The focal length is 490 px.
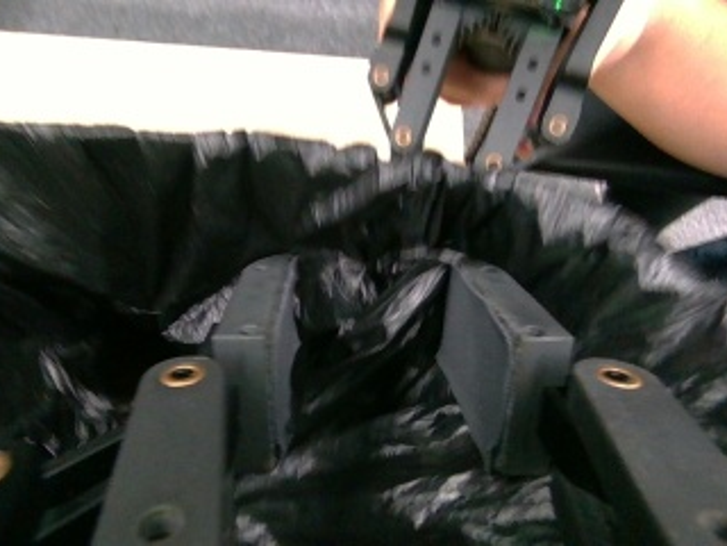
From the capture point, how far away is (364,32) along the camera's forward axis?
1208mm

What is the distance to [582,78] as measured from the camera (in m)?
0.163

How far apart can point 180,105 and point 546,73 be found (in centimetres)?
35.7

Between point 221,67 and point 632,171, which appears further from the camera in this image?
point 221,67

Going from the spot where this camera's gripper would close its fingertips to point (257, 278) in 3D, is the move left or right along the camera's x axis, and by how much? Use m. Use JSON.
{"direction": "left", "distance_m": 0.022}

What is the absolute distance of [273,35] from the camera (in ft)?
3.872

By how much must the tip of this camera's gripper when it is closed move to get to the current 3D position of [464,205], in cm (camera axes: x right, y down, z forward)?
(2.7, -2.6, 2.8)

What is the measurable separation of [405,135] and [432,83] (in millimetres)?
20

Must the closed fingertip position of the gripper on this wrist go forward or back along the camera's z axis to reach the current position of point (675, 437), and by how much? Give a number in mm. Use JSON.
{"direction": "back", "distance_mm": 52}

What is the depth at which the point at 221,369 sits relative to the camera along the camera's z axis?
2.81 inches

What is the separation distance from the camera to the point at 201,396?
6.5 centimetres

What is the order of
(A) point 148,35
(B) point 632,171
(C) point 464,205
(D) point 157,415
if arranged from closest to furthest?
1. (D) point 157,415
2. (C) point 464,205
3. (B) point 632,171
4. (A) point 148,35

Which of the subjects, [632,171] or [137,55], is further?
[137,55]

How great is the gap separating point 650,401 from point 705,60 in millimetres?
292

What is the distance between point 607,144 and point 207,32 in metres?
1.076

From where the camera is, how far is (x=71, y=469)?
61 mm

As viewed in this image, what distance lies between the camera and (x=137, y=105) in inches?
16.72

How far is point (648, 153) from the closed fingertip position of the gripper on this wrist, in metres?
0.351

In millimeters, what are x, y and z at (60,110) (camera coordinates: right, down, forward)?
(-268, -144, 415)

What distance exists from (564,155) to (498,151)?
0.788 feet

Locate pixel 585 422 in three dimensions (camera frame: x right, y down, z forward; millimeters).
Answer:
(29, 20, 68)

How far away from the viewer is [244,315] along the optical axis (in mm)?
80

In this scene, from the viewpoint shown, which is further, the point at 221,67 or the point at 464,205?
the point at 221,67

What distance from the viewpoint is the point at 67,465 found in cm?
6.1

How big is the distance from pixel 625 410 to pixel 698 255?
44.6 centimetres

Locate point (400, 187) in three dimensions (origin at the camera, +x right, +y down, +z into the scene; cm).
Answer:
(1.0, -2.2, 13.1)

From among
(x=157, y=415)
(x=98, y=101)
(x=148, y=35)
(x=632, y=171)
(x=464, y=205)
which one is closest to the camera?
(x=157, y=415)
